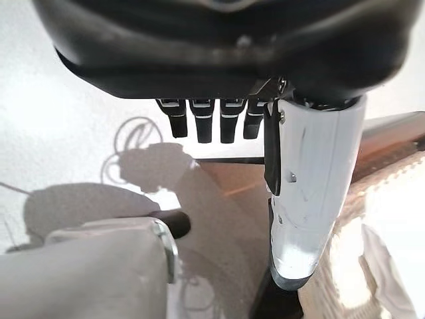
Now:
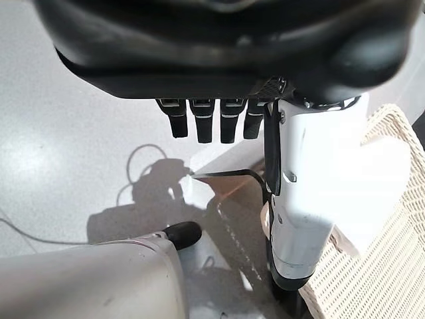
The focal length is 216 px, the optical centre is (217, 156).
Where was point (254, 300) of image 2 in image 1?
out of view
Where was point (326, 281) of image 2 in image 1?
out of view
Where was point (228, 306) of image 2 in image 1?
out of view
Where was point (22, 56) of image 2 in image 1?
out of view
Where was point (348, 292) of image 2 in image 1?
out of view
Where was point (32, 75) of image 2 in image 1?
out of view
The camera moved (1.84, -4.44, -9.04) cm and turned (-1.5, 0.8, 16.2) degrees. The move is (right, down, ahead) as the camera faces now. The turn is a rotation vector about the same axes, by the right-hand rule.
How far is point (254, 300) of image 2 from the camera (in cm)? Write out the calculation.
Same point in image 1: out of view, so can't triangulate
Depth ≈ 58.0 cm
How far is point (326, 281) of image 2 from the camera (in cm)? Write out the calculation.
Same point in image 1: out of view, so can't triangulate
Depth ≈ 32.2 cm
